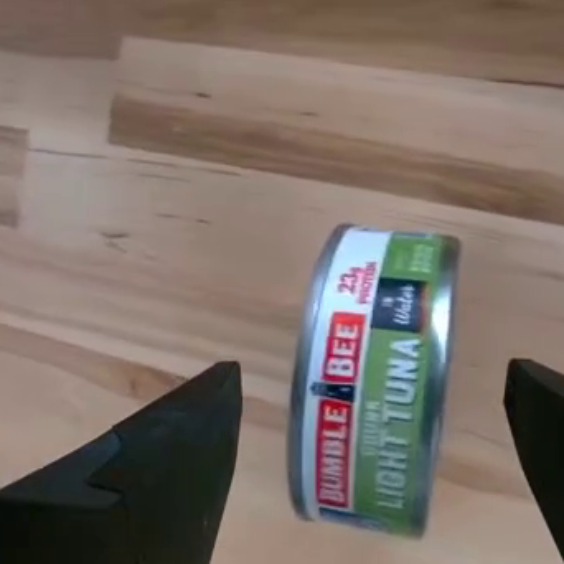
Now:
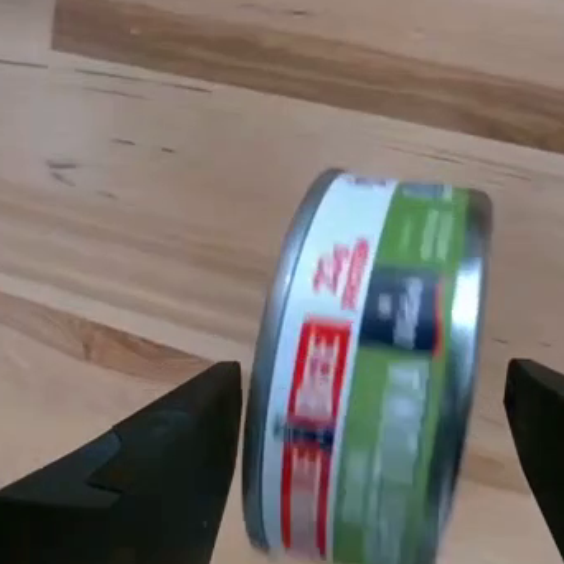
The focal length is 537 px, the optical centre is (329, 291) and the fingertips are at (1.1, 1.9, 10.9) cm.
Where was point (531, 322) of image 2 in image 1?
[501, 349]
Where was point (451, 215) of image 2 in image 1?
[431, 247]
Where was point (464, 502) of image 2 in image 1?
[447, 505]
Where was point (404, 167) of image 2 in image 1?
[396, 227]
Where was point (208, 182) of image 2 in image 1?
[237, 246]
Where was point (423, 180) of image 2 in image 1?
[411, 231]
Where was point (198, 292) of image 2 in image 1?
[229, 338]
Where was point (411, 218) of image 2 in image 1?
[403, 250]
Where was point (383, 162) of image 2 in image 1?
[378, 226]
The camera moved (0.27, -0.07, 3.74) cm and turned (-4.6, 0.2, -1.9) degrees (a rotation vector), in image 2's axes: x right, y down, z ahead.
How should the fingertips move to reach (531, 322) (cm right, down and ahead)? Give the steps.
In image 1: (501, 349)
Lens distortion: small
Corrected for the turn = (501, 349) rotated by (4.6, -0.2, 1.9) degrees = (497, 311)
Shift in x = 497 - 531 = -34 px
Pixels from centre = 497 - 329 = 168 px
Depth = (focal length · move right - pixels from centre · move ahead) / shift = (537 · 0.27 - 168 · 3.74) / (-34) = (144.99 - 628.32) / (-34) = -483.33 / (-34) = 14.2 cm
Right of the camera = (x - centre x) · depth / focal length = (531 - 329) · 14.2 / 537 = 5.3 cm
Down from the camera = (y - centre y) · depth / focal length = (322 - 291) · 14.2 / 537 = 0.8 cm
From the fingertips = (right, down, depth) - fingertips = (5.3, 0.8, 14.2) - (1.1, 1.9, 10.9) = (4.2, -1.1, 3.3) cm
If I closed now, would that point be between the fingertips? no
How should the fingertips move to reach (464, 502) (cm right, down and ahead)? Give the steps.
In image 1: (447, 505)
Lens distortion: small
Corrected for the turn = (447, 505) rotated by (4.6, -0.2, 1.9) degrees = (435, 460)
Shift in y = 460 - 502 = -42 px
Pixels from centre = 460 - 291 = 169 px
Depth = (focal length · move down - pixels from centre · move ahead) / shift = (537 · (-0.07) - 169 · 3.74) / (-42) = (-37.59 - 632.06) / (-42) = -669.65 / (-42) = 15.9 cm
Right of the camera = (x - centre x) · depth / focal length = (464 - 329) · 15.9 / 537 = 4.0 cm
Down from the camera = (y - centre y) · depth / focal length = (502 - 291) · 15.9 / 537 = 6.2 cm
From the fingertips = (right, down, depth) - fingertips = (4.0, 6.2, 15.9) - (1.1, 1.9, 10.9) = (2.9, 4.3, 5.0) cm
If I closed now, would that point be between the fingertips? no
